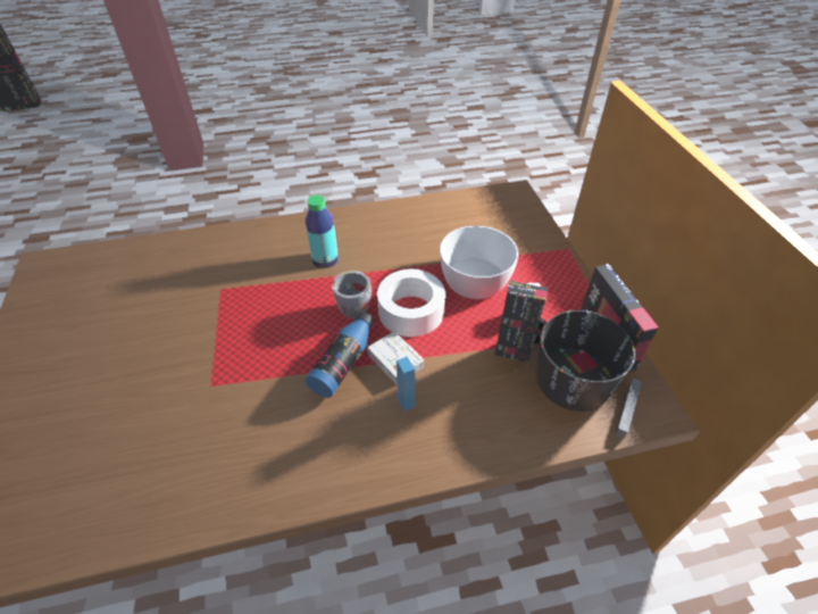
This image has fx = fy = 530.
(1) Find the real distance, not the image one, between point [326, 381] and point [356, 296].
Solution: 0.157 m.
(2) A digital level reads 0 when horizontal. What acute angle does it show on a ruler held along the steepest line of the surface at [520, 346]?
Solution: 90 deg.
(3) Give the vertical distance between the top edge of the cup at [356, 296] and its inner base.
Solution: 0.059 m.
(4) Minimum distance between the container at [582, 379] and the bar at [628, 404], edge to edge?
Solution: 0.020 m.
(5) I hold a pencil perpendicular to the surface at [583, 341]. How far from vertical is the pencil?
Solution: 85 deg.
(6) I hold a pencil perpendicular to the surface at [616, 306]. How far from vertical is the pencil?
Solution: 89 deg.
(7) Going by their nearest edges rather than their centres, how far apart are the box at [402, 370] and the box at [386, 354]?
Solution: 0.022 m.
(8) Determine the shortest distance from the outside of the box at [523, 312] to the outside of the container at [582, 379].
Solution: 0.007 m.
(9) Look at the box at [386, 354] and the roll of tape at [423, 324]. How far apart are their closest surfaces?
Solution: 0.011 m.
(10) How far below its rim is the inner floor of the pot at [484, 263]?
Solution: 0.067 m.
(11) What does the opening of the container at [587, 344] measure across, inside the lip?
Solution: 0.130 m.
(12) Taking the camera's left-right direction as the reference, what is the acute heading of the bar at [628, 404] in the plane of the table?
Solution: 62 deg.
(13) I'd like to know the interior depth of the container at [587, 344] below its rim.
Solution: 0.083 m.
